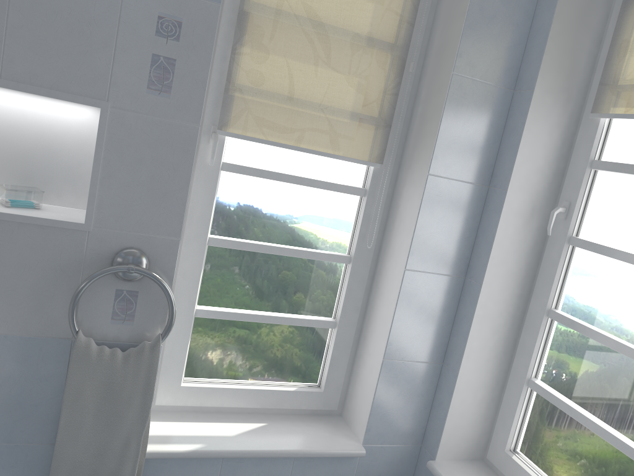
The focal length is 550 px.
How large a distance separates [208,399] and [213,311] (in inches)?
12.9

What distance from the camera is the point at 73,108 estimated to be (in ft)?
5.31

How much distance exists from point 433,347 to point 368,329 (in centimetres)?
25

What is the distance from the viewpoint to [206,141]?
1758 millimetres

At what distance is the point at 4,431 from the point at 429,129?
160 centimetres

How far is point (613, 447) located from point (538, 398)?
0.99 feet

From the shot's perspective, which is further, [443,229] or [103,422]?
[443,229]

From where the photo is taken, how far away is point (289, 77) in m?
1.78

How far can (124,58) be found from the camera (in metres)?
1.46

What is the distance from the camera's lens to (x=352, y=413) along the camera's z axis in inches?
82.4

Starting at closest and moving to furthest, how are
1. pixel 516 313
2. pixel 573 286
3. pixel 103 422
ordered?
pixel 103 422, pixel 573 286, pixel 516 313

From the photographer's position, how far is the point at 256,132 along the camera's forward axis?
179 centimetres

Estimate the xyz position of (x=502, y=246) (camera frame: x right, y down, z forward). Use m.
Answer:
(0.63, 0.03, 1.88)

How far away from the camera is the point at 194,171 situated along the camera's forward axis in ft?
5.82

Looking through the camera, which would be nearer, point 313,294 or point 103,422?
point 103,422

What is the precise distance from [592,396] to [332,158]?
1.11 metres

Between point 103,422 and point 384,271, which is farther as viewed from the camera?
point 384,271

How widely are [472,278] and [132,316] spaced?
114 cm

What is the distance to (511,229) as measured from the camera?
1.87m

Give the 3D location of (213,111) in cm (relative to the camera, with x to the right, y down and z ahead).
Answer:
(-33, -40, 174)

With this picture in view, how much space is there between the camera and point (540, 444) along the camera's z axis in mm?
1824

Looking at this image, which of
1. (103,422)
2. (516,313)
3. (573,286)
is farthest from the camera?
(516,313)

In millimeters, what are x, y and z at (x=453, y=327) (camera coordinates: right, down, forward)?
(498, 326, 2001)
